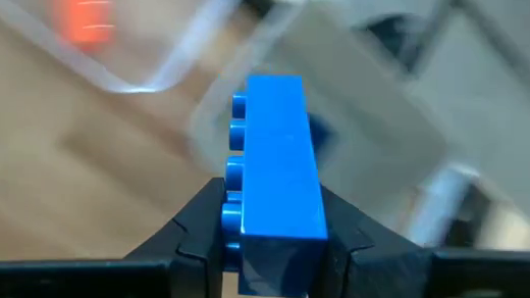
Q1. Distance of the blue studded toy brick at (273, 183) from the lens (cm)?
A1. ~7.9 centimetres

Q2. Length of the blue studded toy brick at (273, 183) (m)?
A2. ~0.067 metres

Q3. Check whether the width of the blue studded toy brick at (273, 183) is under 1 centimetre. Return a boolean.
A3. false

